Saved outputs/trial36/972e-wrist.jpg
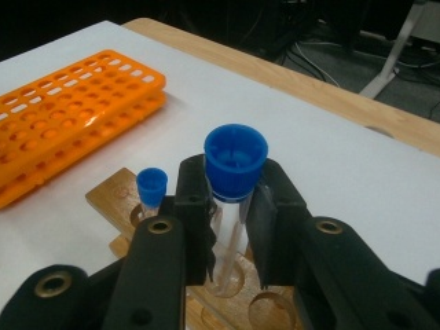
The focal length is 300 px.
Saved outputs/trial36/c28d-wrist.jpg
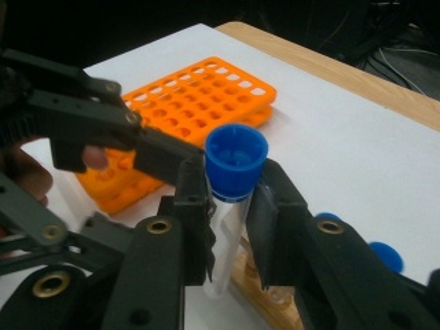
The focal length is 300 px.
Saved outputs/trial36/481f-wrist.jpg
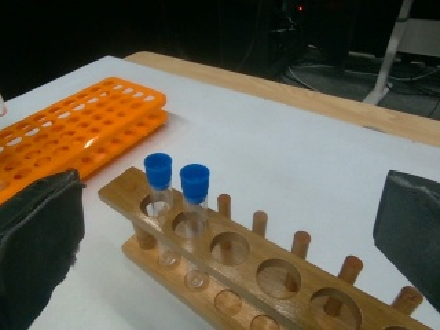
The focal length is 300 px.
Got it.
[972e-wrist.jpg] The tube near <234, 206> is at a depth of 3in.
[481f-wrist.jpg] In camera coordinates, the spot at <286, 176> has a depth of 13in.
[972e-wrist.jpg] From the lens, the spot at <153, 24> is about 25in away.
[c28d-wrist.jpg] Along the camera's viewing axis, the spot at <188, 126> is 13in out.
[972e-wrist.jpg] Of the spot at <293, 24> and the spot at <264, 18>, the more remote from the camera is the spot at <293, 24>.
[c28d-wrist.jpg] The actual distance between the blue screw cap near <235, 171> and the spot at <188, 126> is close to 10in.
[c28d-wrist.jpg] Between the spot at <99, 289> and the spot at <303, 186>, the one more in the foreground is the spot at <99, 289>.
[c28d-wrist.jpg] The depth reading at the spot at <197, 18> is 56in.
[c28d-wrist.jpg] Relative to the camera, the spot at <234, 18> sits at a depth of 61in.
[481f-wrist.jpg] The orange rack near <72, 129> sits 14in from the camera.
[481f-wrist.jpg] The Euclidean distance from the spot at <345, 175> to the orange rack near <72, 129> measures 13in.
